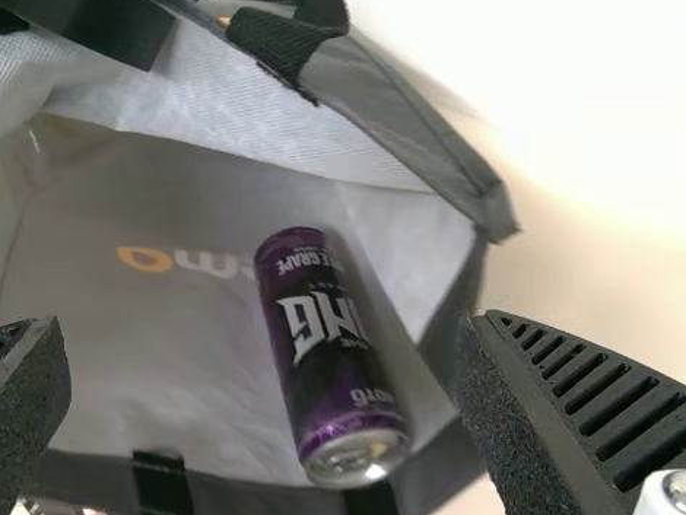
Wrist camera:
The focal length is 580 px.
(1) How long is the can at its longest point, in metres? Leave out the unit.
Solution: 0.160
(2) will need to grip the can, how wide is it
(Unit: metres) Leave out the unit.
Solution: 0.052
